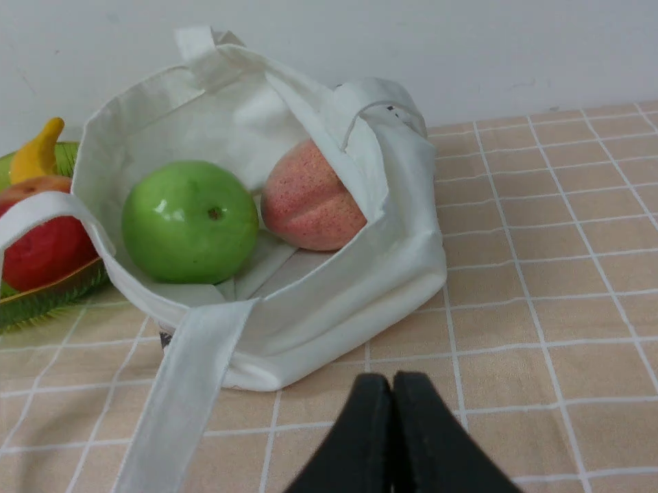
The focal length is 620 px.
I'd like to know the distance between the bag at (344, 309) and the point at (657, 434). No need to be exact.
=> 16 cm.
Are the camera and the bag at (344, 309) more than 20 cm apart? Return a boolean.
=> True
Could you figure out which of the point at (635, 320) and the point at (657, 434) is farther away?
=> The point at (635, 320).
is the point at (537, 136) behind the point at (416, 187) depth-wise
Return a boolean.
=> True
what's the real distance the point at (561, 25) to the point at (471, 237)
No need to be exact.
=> 23 cm.
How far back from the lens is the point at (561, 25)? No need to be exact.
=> 53 cm.
